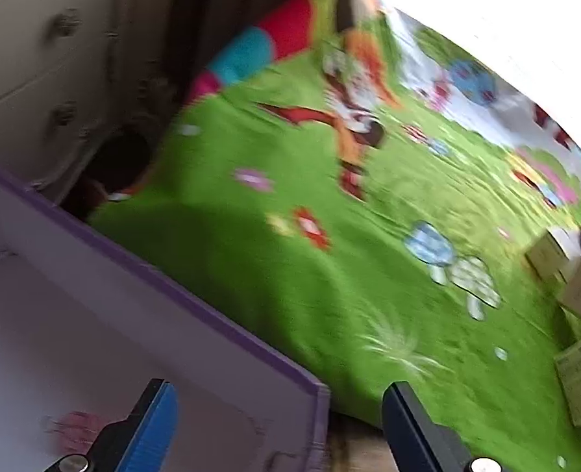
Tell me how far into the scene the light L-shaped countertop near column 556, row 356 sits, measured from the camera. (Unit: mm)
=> There isn't a light L-shaped countertop in this view.
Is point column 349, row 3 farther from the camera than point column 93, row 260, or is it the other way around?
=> Point column 349, row 3.
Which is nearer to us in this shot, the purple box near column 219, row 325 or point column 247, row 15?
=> The purple box near column 219, row 325.
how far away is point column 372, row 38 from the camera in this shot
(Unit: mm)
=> About 451 mm.
